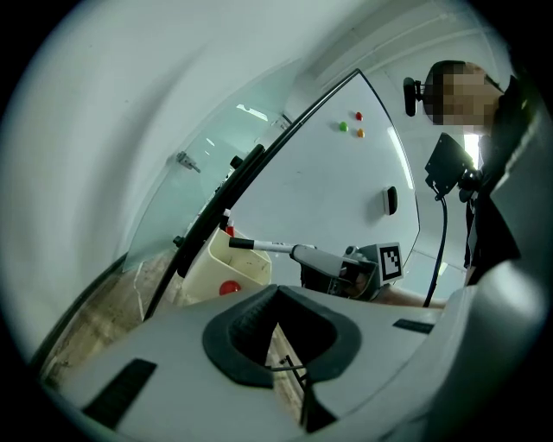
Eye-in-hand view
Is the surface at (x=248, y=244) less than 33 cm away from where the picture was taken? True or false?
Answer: true
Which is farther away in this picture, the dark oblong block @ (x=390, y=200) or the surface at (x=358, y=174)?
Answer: It's the dark oblong block @ (x=390, y=200).
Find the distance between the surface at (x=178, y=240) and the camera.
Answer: Estimated at 23.0 cm.
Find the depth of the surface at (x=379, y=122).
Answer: About 35.6 cm from the camera.
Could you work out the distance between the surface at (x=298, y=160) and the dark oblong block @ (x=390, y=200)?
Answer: Approximately 41.4 cm.
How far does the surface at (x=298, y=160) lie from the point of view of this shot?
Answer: Roughly 28.3 cm from the viewpoint.
